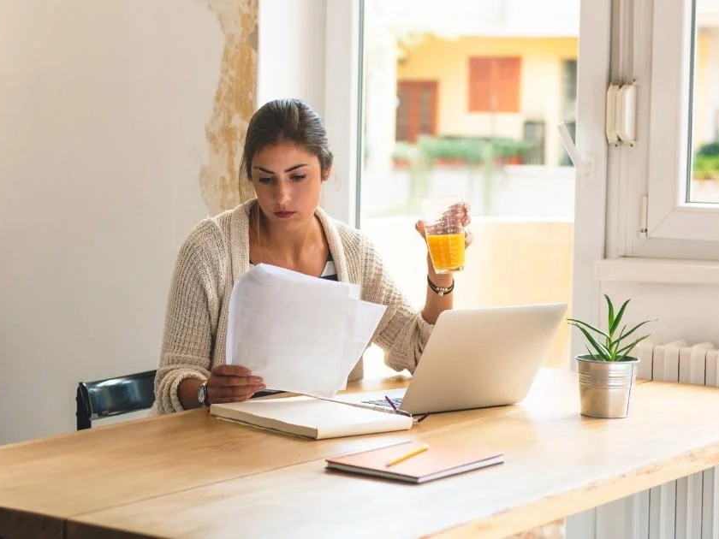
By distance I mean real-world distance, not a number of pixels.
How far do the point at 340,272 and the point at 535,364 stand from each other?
55cm

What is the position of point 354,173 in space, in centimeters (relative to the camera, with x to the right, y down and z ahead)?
(-1, -25, 312)

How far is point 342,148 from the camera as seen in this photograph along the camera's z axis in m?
3.12

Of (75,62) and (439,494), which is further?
(75,62)

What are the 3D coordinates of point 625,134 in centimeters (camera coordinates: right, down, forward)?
(57, -29, 259)

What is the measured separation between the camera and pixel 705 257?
2558 mm

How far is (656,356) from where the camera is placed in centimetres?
245

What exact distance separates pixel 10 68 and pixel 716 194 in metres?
1.91

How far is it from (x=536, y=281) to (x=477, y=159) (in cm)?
35

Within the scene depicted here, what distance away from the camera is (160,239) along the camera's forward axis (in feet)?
10.3

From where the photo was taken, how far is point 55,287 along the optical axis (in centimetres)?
332

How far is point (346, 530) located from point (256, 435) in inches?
20.7

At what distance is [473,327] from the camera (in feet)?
6.26

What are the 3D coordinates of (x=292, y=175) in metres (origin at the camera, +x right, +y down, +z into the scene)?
(-0.13, -0.18, 2.33)

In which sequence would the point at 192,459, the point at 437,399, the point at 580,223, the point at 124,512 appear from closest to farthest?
1. the point at 124,512
2. the point at 192,459
3. the point at 437,399
4. the point at 580,223

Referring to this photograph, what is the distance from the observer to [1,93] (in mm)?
3327

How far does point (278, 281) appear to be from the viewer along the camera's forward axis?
182cm

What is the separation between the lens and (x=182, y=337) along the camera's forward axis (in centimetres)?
219

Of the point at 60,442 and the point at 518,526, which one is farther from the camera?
the point at 60,442

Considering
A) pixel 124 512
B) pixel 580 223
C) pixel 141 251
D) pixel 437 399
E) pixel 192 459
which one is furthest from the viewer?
pixel 141 251

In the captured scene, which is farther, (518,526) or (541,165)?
(541,165)

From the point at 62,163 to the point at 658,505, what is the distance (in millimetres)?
1792

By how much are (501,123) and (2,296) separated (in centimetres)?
151
